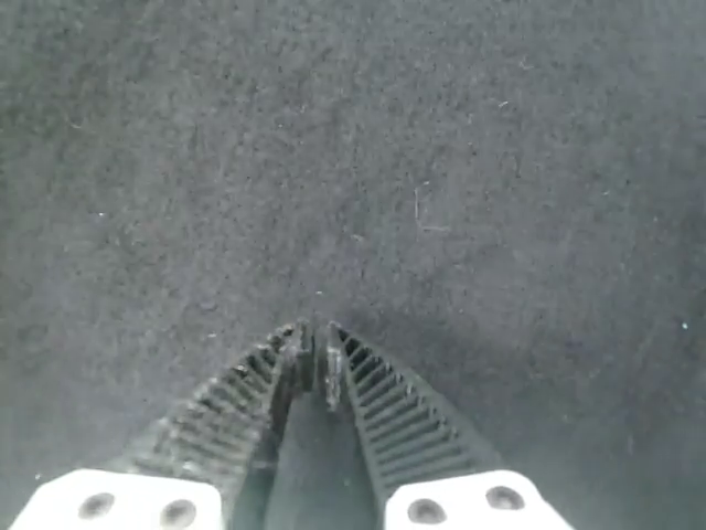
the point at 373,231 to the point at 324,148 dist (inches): 1.1
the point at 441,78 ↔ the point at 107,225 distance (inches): 4.3
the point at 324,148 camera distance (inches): 6.0
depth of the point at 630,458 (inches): 5.5
